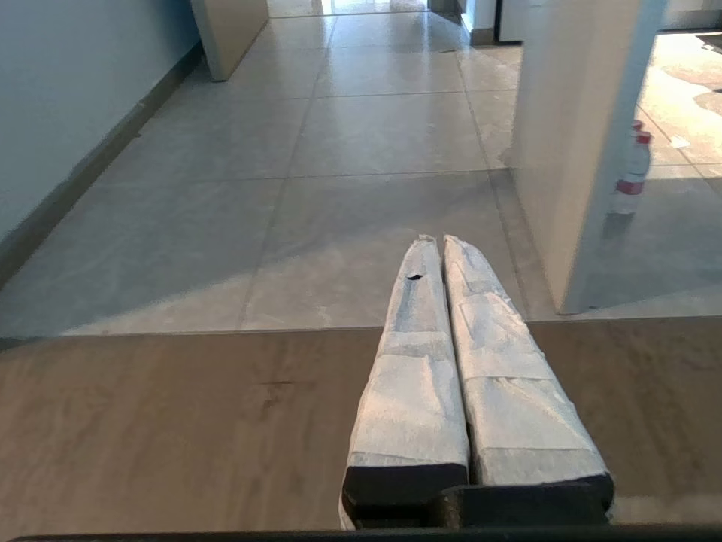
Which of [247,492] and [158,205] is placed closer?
[247,492]

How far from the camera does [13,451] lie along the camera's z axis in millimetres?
876

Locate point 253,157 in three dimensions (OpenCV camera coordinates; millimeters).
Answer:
(-346, -364, 1617)

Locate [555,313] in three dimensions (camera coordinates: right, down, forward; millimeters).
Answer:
(405, 90, 993)

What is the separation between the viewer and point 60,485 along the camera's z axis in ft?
2.69

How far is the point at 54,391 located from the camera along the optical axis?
0.96 m

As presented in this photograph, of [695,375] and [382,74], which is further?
[382,74]

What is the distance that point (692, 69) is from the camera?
1.94 metres

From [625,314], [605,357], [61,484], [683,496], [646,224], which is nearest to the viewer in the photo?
[683,496]

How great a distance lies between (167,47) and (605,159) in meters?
1.95

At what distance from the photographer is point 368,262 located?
46.06 inches

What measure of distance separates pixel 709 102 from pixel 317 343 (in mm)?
1708

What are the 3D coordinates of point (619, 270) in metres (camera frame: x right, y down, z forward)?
(0.588, 0.000, 1.074)

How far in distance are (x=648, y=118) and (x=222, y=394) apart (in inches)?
63.58

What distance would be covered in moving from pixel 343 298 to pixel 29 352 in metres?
0.65

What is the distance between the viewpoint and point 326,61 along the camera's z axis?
230.8 centimetres

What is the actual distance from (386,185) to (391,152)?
0.20 meters

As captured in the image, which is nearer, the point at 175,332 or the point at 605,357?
the point at 605,357

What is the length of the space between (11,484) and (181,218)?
736mm

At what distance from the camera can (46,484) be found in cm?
82.4

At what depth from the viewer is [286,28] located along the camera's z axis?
2.77 m

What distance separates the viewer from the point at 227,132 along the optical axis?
1.78 meters

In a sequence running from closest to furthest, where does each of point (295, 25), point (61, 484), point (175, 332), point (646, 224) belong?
point (61, 484)
point (175, 332)
point (646, 224)
point (295, 25)
